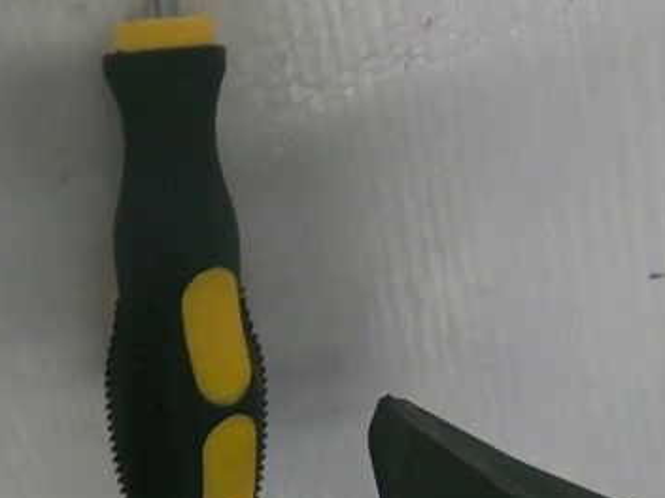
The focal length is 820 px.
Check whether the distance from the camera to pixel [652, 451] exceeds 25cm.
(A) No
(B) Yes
A

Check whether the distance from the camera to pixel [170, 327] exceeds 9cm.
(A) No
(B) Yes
B

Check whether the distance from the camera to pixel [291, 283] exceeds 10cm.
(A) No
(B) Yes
B

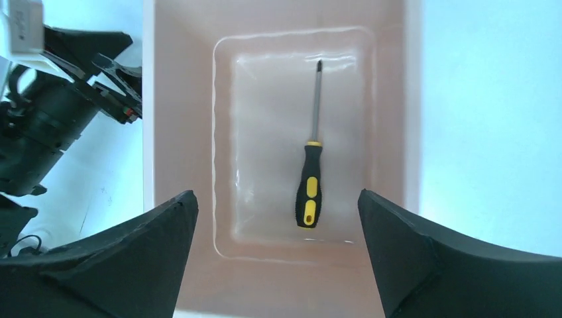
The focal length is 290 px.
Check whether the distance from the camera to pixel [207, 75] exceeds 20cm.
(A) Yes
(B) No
A

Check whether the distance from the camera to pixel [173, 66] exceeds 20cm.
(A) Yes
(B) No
A

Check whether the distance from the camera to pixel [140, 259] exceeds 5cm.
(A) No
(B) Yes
B

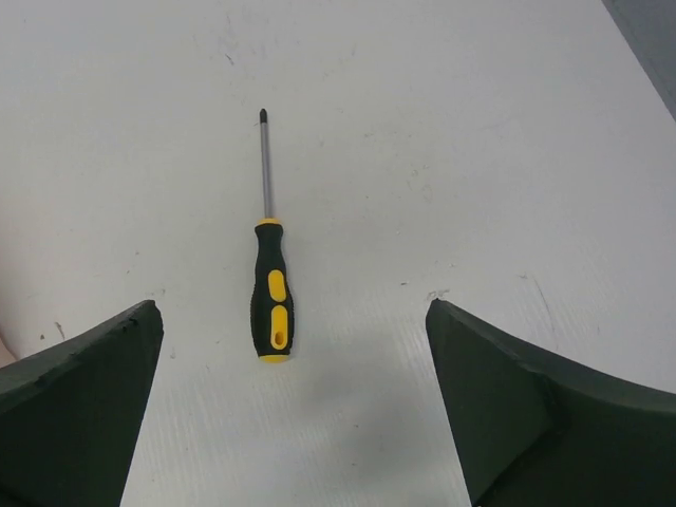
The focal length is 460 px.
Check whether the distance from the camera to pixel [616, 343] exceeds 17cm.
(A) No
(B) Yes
B

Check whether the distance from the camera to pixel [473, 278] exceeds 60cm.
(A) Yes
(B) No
B

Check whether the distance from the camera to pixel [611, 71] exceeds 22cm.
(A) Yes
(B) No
A

